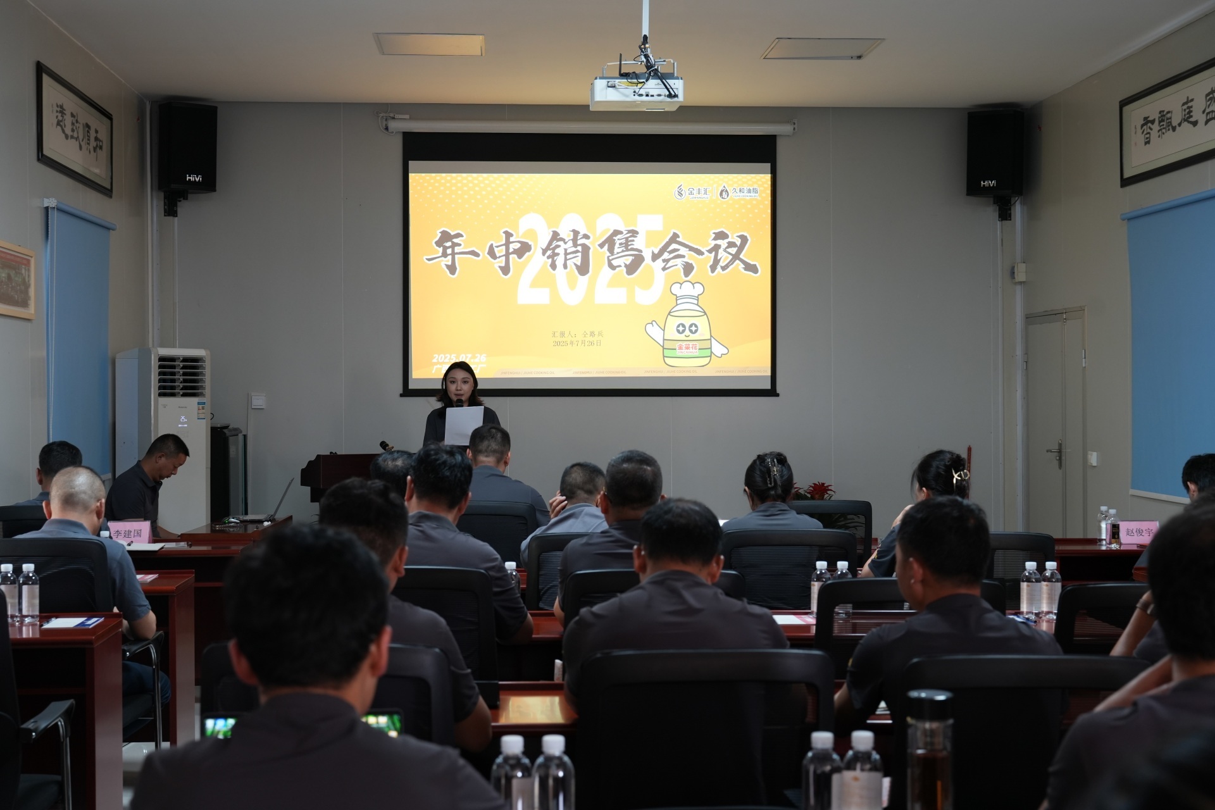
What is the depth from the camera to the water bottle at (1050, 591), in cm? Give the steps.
Edges: (1052, 561), (1051, 612)
Actual span across the line of sight ≈ 16.3 cm
Apparent span = √((1052 − 1051)² + (612 − 561)²) = 51 px
Focal length ≈ 1650 px
Depth = focal length × actual span ÷ apparent span = 1650 × 16.3 ÷ 51 = 527.4 cm
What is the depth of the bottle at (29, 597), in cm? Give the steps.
Edges: (28, 563), (31, 624)
Actual span across the line of sight ≈ 18.9 cm
Apparent span = √((31 − 28)² + (624 − 563)²) = 61 px
Depth = focal length × actual span ÷ apparent span = 1650 × 18.9 ÷ 61 = 511.2 cm
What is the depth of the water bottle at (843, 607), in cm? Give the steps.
Edges: (844, 560), (840, 617)
Actual span across the line of sight ≈ 17.8 cm
Apparent span = √((844 − 840)² + (617 − 560)²) = 57 px
Depth = focal length × actual span ÷ apparent span = 1650 × 17.8 ÷ 57 = 515.3 cm
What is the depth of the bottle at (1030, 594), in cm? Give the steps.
Edges: (1031, 561), (1030, 618)
Actual span across the line of sight ≈ 18.2 cm
Apparent span = √((1031 − 1030)² + (618 − 561)²) = 57 px
Depth = focal length × actual span ÷ apparent span = 1650 × 18.2 ÷ 57 = 526.8 cm
